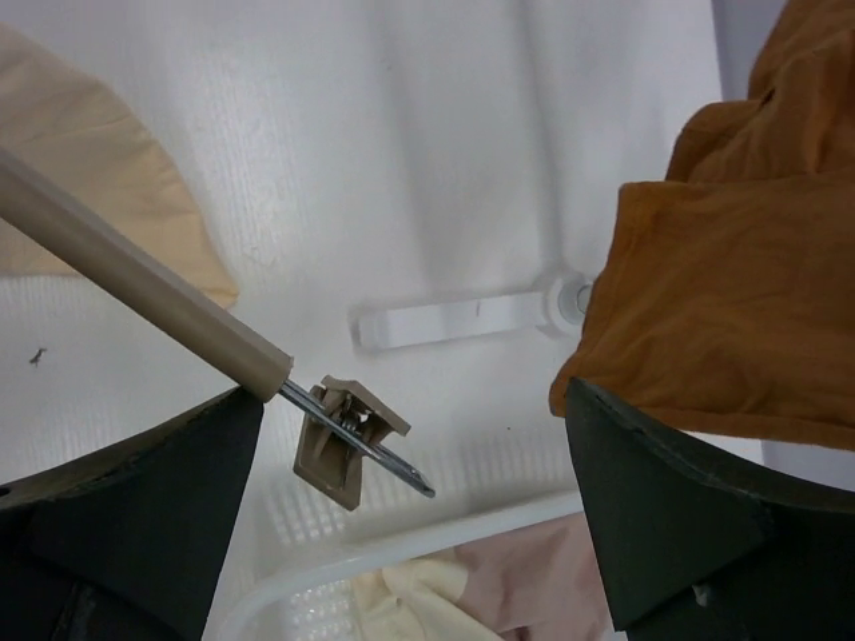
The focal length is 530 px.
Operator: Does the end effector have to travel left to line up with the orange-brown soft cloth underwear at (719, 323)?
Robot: no
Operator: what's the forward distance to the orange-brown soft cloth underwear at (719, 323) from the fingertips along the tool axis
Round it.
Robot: That'd be 4 centimetres.
